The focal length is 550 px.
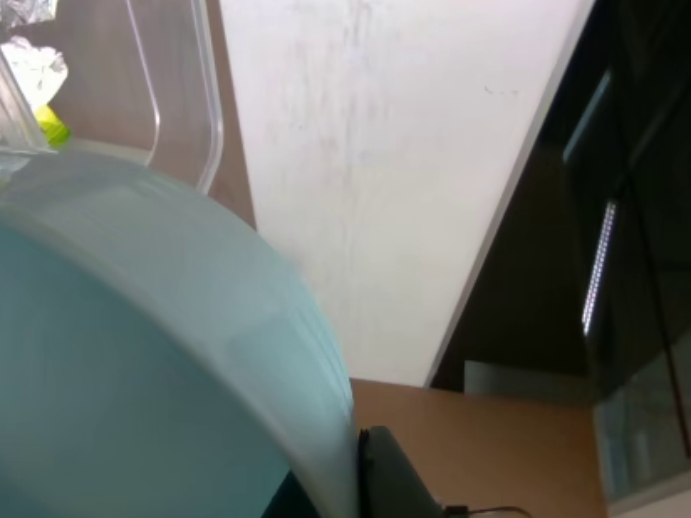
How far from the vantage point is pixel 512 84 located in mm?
597

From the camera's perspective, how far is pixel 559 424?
139.7 centimetres

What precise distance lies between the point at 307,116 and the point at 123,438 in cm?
57.1

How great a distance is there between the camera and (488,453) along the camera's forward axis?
4.276 feet

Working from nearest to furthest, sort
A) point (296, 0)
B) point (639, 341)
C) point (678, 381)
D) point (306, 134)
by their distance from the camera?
point (296, 0)
point (306, 134)
point (678, 381)
point (639, 341)

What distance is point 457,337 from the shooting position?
1124 millimetres

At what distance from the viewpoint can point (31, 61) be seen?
223 mm

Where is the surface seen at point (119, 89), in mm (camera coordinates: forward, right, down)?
(276, -115, -86)

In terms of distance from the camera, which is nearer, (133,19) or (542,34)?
(133,19)

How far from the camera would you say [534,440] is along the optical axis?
1.353 m

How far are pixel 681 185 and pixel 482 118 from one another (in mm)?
755

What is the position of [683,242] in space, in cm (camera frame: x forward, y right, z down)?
(116.2, 72.6, -3.6)

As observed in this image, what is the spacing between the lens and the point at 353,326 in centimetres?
110.9

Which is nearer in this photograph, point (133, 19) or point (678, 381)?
point (133, 19)

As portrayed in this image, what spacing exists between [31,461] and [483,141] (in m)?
0.620

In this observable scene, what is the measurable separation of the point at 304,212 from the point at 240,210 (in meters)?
0.104

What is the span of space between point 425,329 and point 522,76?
0.603 meters

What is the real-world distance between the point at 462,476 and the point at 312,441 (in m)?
1.307

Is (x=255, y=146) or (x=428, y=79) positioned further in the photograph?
(x=255, y=146)

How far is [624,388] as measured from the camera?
1378 mm

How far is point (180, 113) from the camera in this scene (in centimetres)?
28.2

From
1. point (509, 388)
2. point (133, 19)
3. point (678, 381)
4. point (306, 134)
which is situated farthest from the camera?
point (509, 388)

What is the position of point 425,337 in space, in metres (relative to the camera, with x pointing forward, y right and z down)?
(1.120, 0.163, 0.162)
